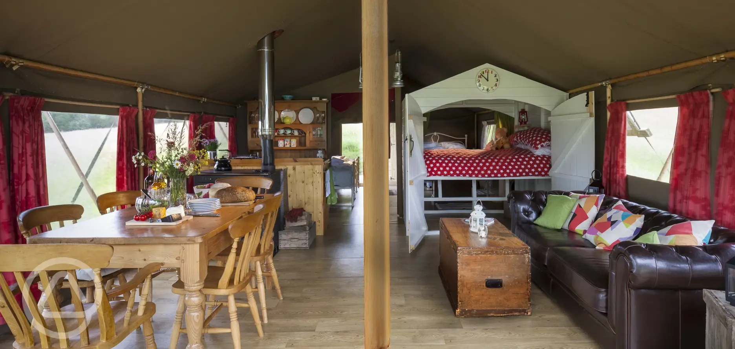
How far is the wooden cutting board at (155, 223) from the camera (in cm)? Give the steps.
Opposite edges: (125, 224), (192, 219)
True size ≈ 36.8 cm
Apparent size = √((192 - 125)² + (224 - 219)²) = 67 px
Focal length ≈ 440 px
Depth = focal length × true size / apparent size = 440 × 36.8 / 67 = 241.7 cm
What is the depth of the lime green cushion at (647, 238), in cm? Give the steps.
Opposite edges: (634, 240), (659, 240)
True size ≈ 14.7 cm
Apparent size = 659 - 634 = 25 px
Depth = focal length × true size / apparent size = 440 × 14.7 / 25 = 258.7 cm
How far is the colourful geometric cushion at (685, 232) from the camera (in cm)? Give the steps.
Opposite edges: (657, 234), (711, 232)
True size ≈ 30.9 cm
Apparent size = √((711 - 657)² + (234 - 232)²) = 54 px
Depth = focal length × true size / apparent size = 440 × 30.9 / 54 = 251.8 cm
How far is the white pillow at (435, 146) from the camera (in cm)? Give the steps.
Opposite edges: (423, 147), (445, 147)
True size ≈ 36.9 cm
Apparent size = 445 - 423 = 22 px
Depth = focal length × true size / apparent size = 440 × 36.9 / 22 = 738.0 cm
